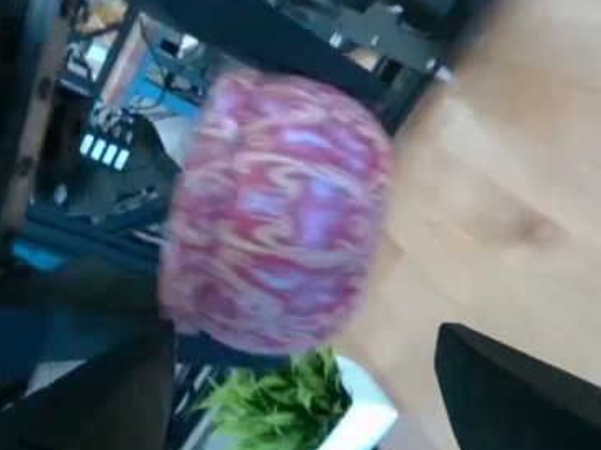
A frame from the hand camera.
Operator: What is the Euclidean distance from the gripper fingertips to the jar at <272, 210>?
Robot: 0.029 m.
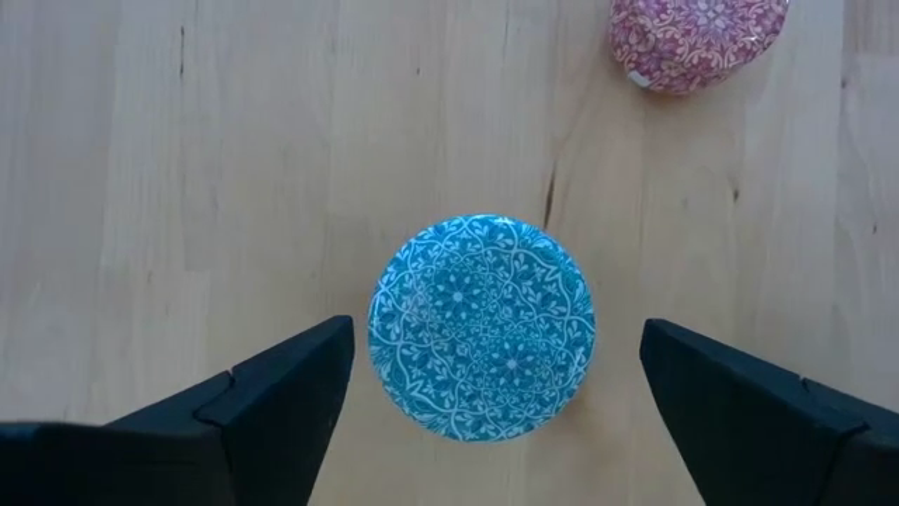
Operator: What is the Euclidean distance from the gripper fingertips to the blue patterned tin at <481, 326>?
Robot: 0.010 m.
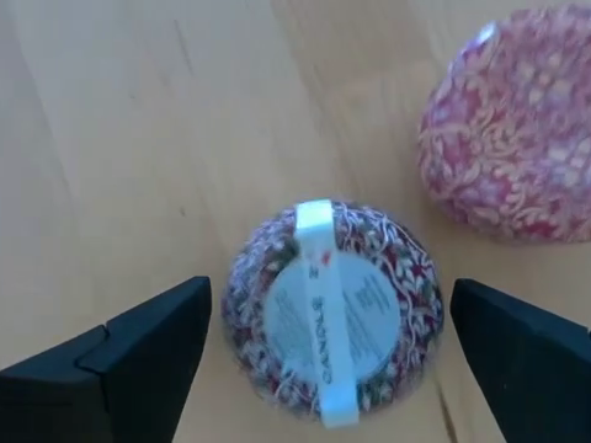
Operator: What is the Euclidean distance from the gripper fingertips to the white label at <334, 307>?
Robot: 0.013 m.
